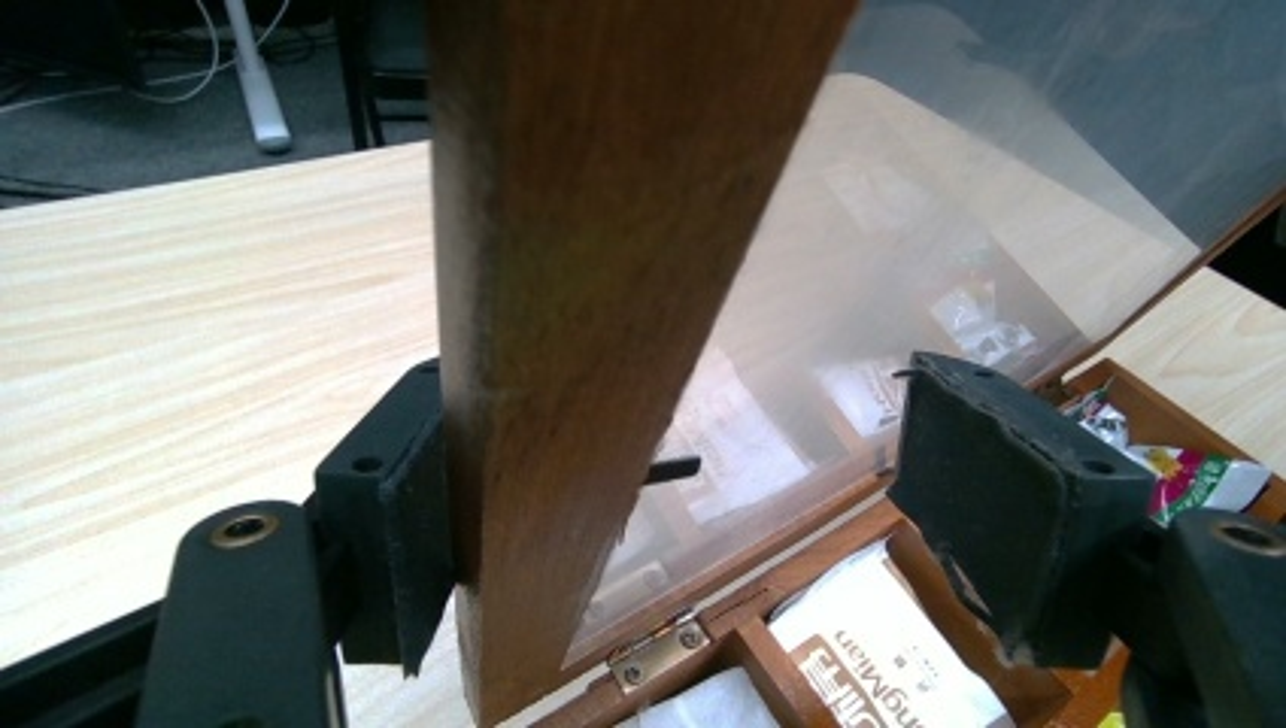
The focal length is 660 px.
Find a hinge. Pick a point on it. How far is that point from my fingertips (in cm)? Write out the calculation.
Where the fingertips would meet: at (699, 408), depth ≈ 11.4 cm
Hinge: at (641, 659), depth ≈ 15.2 cm
Ahead = object depth − fingertip depth = 15.2 − 11.4 = 3.8 cm
Right of the fingertips ≈ -1.0 cm
Down from the fingertips ≈ 6.1 cm
Straight-line distance = √(ahead² + right² + down²) = √(3.8² + (-1.0)² + 6.1²) = 7.3 cm
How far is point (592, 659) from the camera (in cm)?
15.0
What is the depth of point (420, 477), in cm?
7.3
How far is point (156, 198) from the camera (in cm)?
32.0
